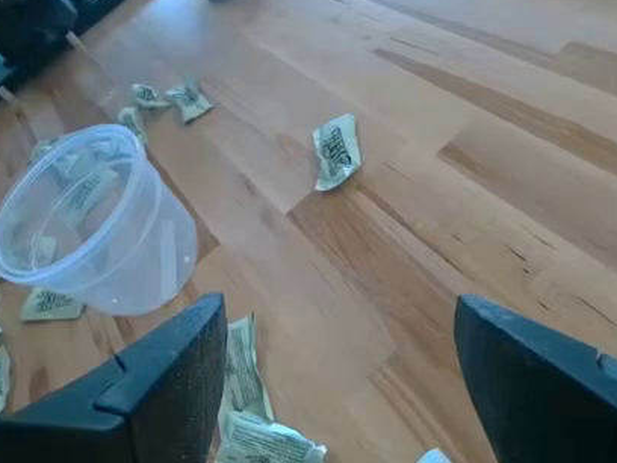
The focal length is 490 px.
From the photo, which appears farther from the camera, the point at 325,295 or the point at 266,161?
the point at 266,161

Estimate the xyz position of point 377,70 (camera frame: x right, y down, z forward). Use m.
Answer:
(0.050, -0.118, 0.361)

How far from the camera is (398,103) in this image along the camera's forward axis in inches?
13.18

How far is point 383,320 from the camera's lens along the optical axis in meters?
0.255

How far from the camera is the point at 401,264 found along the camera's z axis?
26.8 centimetres

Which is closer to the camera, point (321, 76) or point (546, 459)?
point (546, 459)

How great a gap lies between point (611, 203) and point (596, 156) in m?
0.031

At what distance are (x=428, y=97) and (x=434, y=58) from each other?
3.8 cm

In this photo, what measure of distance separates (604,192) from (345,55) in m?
0.217

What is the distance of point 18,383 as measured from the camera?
330 mm

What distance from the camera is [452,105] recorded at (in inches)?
12.42

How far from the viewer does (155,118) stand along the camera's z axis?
0.441 m

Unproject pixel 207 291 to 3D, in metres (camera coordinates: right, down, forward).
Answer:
(-0.064, 0.038, 0.310)

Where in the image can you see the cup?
(89,227)

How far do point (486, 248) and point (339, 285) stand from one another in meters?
0.080

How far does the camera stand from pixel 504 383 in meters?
0.086

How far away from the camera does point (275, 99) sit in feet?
1.275
